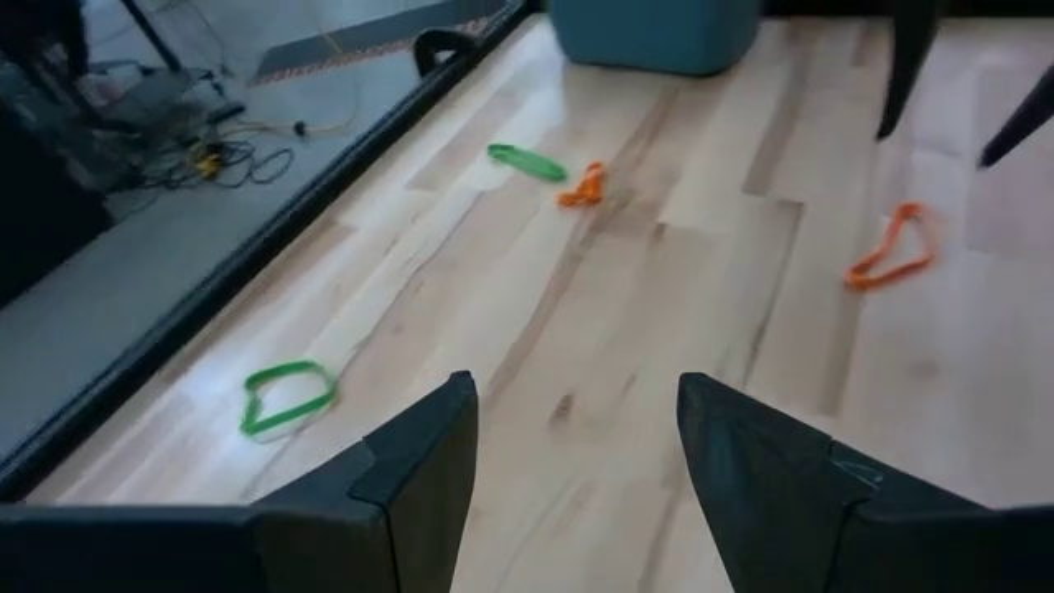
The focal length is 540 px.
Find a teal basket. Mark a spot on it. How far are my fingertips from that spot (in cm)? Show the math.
Where the fingertips would meet: at (581, 394), depth ≈ 11.0 cm
Teal basket: at (667, 35), depth ≈ 45.8 cm
Forward = object depth - fingertip depth = 45.8 - 11.0 = 34.8 cm
Right of the fingertips ≈ 10.7 cm
Down from the fingertips ≈ -24.9 cm
Distance = sqrt(forward^2 + right^2 + down^2) = sqrt(34.8^2 + 10.7^2 + (-24.9)^2) = 44.1 cm
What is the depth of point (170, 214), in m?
2.15
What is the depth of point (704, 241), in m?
0.35
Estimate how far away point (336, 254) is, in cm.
41.4
